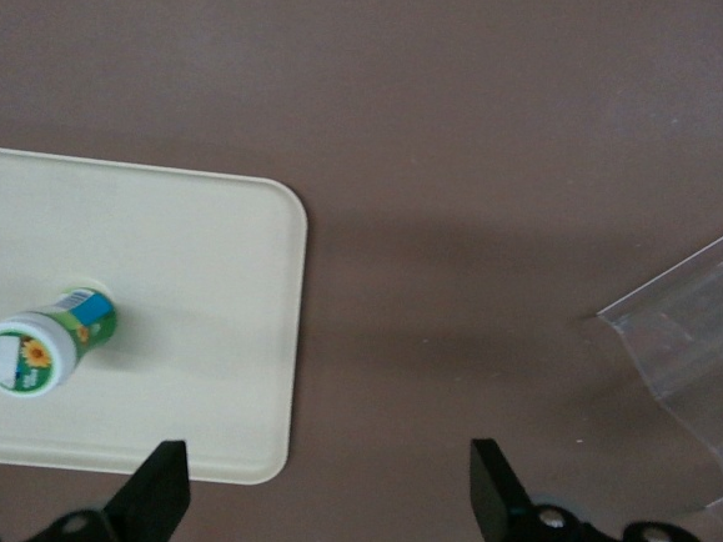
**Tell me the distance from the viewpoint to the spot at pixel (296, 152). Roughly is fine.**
36 cm.

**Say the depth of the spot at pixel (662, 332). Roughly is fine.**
Roughly 41 cm.

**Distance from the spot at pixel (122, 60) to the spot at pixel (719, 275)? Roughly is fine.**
49 cm

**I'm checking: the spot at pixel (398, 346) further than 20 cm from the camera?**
Yep.

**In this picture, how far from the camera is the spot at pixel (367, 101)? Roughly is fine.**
Approximately 35 cm.

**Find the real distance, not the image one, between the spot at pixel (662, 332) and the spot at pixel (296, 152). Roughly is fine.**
Somewhere around 34 cm.

